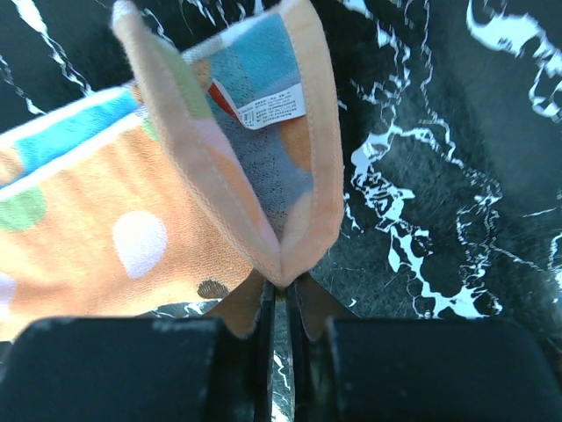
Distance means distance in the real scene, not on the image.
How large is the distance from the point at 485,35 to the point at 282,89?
97 millimetres

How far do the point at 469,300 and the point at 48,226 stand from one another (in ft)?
0.86

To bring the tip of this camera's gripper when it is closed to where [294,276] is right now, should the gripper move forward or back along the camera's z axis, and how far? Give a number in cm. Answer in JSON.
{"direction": "back", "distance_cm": 2.7}

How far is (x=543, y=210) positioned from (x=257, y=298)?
0.17 m

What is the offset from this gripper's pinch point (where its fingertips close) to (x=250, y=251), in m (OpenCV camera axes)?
(-0.011, -0.006, -0.021)

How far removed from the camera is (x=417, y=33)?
161 millimetres

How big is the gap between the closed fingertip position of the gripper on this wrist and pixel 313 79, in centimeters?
8.3

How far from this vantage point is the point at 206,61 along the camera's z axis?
0.17 meters

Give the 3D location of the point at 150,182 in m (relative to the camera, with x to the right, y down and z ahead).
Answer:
(-0.076, -0.018, 0.195)

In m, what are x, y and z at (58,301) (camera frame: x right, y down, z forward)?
(-0.146, 0.056, 0.220)

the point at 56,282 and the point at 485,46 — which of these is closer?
the point at 485,46

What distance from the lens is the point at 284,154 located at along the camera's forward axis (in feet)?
0.57

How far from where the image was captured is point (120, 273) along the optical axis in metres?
0.21

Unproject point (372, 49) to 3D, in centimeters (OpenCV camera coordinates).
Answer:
(4.3, -8.0, 16.6)

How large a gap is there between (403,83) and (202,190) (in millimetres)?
112

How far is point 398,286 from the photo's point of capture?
214mm

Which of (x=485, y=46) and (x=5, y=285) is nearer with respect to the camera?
(x=485, y=46)

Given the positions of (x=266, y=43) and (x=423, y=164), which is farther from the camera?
(x=423, y=164)

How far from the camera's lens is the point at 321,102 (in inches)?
6.22

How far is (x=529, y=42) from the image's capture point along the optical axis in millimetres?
157

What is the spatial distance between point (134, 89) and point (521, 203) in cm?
21.7

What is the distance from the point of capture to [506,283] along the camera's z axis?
0.669ft

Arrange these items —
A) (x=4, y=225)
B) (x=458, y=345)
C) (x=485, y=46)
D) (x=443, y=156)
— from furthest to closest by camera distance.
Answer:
1. (x=4, y=225)
2. (x=443, y=156)
3. (x=485, y=46)
4. (x=458, y=345)

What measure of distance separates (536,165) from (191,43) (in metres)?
0.19

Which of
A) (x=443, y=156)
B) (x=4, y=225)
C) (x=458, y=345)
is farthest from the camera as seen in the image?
(x=4, y=225)

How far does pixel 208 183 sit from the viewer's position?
0.465 feet

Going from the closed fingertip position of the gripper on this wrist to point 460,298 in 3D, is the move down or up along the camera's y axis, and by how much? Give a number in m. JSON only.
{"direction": "down", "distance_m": 0.032}
